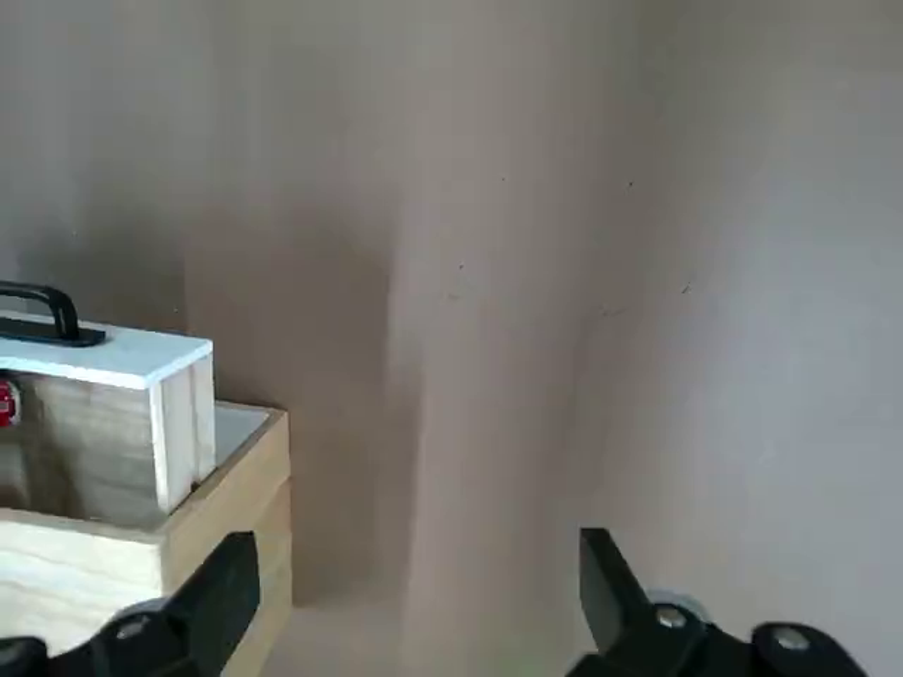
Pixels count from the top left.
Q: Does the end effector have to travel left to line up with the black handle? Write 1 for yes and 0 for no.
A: 1
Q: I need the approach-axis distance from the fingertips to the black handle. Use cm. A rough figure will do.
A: About 22 centimetres, forward only.
